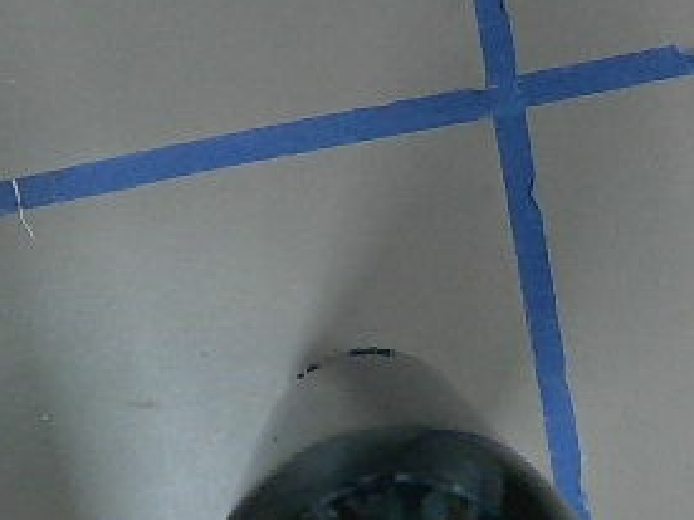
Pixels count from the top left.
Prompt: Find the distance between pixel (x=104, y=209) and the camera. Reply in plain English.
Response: The camera's distance to pixel (x=104, y=209) comes out to 36.5 centimeters.

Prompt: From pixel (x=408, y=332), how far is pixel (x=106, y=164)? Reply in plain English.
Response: Taking depth into account, pixel (x=408, y=332) and pixel (x=106, y=164) are 10.8 centimeters apart.

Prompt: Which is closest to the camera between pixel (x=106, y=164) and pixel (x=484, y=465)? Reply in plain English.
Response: The nearer to the camera, of pixel (x=106, y=164) and pixel (x=484, y=465), is pixel (x=484, y=465).

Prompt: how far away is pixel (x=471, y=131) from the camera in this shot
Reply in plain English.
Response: The image puts pixel (x=471, y=131) at a depth of 36.4 centimeters.

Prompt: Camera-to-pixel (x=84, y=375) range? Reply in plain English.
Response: The distance from the camera to pixel (x=84, y=375) is 36.8 centimeters.

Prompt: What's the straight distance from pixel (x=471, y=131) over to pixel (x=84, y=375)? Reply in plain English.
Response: Going straight from pixel (x=471, y=131) to pixel (x=84, y=375) covers 14.4 centimeters.

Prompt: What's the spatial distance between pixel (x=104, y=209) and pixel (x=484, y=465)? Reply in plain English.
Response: The direct distance between pixel (x=104, y=209) and pixel (x=484, y=465) works out to 18.9 centimeters.

